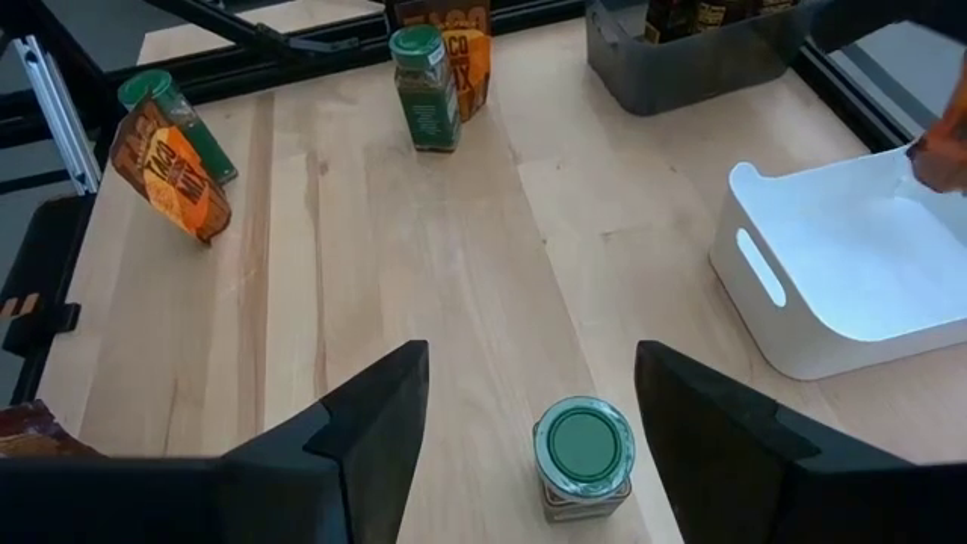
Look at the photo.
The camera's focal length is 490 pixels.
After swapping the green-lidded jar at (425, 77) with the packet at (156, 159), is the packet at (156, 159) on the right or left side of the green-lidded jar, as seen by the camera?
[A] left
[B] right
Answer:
B
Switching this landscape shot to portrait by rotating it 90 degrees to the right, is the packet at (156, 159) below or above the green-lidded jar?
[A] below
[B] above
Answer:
B
